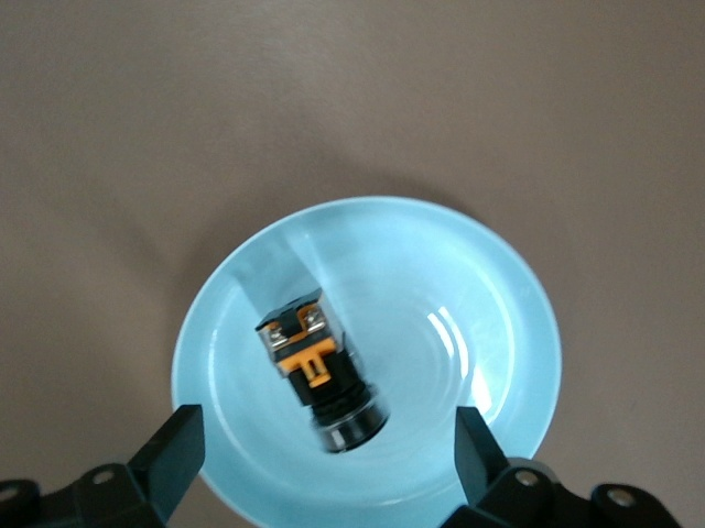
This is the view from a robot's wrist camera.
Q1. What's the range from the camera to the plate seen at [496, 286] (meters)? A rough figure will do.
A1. ~0.21 m

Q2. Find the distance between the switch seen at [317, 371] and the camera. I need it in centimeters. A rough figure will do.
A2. ~18 cm

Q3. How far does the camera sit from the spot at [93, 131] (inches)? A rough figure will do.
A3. ~7 in

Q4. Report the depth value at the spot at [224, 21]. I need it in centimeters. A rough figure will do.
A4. ~18 cm

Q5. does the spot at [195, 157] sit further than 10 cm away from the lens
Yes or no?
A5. Yes

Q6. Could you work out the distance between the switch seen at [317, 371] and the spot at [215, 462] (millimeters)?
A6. ~83 mm

